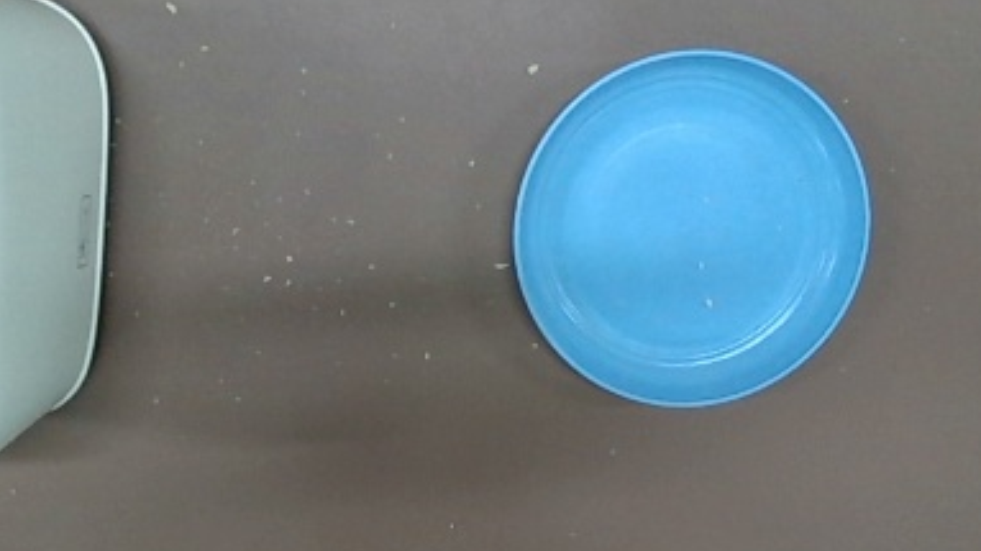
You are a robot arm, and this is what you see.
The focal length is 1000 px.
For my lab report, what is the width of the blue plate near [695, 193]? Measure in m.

Approximately 0.199 m.

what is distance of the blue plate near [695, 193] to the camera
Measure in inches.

Approximately 22.0 in.

